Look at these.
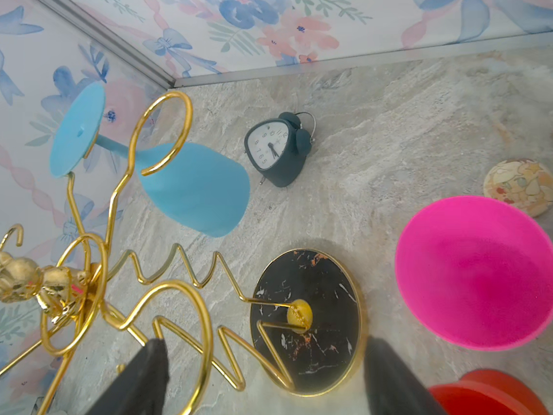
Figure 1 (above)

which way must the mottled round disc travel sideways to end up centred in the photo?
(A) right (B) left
(B) left

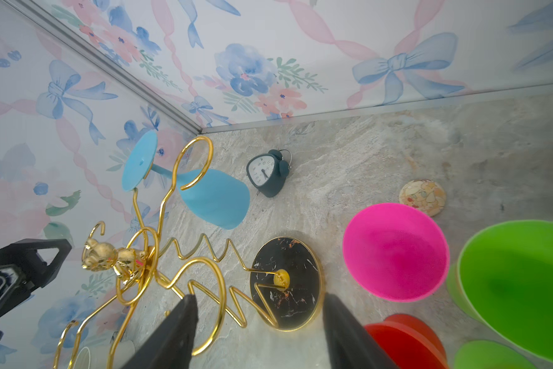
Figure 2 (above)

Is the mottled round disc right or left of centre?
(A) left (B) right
(B) right

